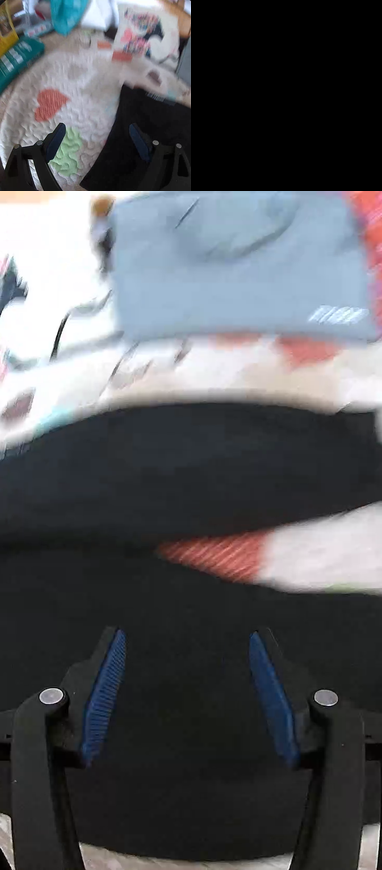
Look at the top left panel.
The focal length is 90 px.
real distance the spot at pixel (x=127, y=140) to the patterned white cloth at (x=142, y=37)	16.7 in
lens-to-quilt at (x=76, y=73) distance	10.6 in
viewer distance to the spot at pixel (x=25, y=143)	5.2 in
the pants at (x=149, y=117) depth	7.9 in
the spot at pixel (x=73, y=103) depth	8.3 in
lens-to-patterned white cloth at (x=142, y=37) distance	12.3 in
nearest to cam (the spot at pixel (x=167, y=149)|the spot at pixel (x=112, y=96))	the spot at pixel (x=167, y=149)
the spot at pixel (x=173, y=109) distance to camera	8.6 in
